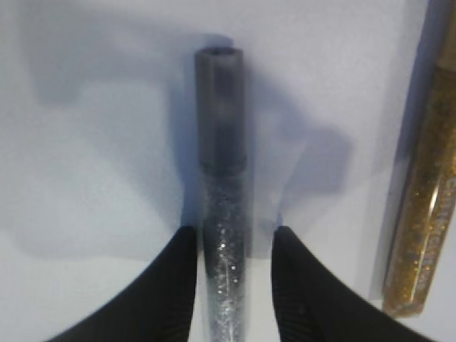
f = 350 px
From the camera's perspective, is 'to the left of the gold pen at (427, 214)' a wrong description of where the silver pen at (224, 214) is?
No
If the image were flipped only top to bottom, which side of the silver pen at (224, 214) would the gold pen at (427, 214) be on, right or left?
Right
